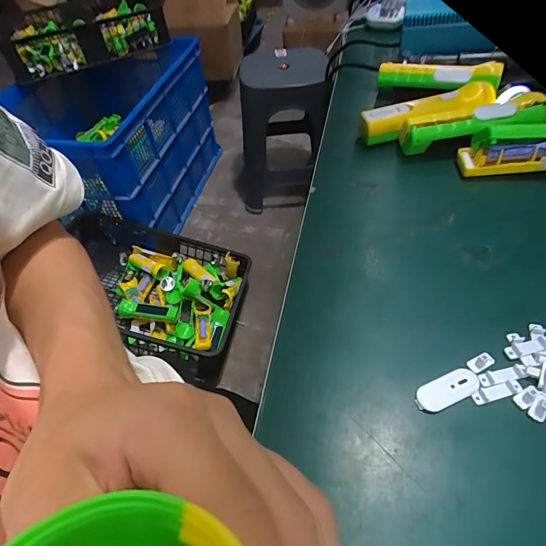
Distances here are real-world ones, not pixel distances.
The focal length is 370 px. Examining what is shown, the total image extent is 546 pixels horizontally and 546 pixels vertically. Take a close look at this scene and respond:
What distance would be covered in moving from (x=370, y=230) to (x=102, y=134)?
1431mm

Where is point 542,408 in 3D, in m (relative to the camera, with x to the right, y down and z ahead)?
(0.186, 0.094, 0.255)

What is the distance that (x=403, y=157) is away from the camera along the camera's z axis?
484 mm

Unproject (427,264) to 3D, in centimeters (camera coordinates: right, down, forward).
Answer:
(14.9, -0.8, 35.6)

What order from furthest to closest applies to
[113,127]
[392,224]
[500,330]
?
[113,127], [392,224], [500,330]

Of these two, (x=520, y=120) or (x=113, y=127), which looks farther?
(x=113, y=127)

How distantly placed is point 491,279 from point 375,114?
26.5cm

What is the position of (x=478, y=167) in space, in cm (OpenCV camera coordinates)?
(24.3, -12.5, 43.7)

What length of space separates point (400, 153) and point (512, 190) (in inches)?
5.51

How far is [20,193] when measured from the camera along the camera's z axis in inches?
9.74

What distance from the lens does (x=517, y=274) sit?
13.43 inches

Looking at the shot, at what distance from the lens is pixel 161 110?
133.2cm

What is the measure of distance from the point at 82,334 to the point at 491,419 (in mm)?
273

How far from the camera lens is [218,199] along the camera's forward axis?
63.53 inches

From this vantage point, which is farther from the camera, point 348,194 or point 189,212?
point 189,212

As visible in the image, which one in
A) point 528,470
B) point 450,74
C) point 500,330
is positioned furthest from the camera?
point 450,74

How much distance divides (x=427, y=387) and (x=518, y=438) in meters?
0.064

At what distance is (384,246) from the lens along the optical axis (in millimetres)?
376

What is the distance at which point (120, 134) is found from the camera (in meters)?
1.142

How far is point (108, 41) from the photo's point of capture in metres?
1.332

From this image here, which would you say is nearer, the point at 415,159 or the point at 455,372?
the point at 455,372

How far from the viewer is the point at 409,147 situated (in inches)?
18.19

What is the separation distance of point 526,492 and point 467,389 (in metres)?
0.070
